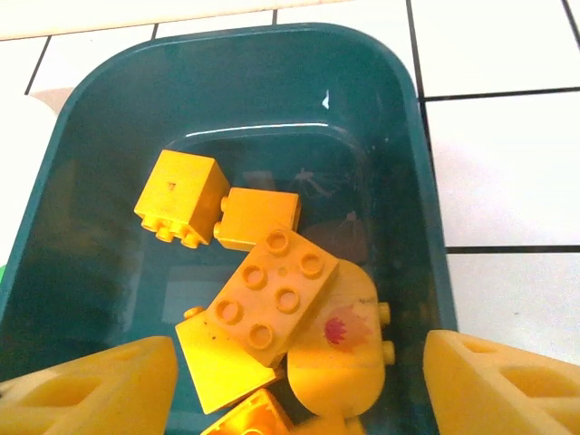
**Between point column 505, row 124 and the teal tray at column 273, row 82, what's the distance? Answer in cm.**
13.9 cm

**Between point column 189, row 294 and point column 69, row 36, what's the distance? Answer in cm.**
26.2 cm

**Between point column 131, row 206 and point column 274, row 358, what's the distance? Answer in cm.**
12.9 cm

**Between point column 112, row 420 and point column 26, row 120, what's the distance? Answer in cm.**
19.3 cm

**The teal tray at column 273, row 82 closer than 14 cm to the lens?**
no

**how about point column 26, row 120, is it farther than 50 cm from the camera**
no

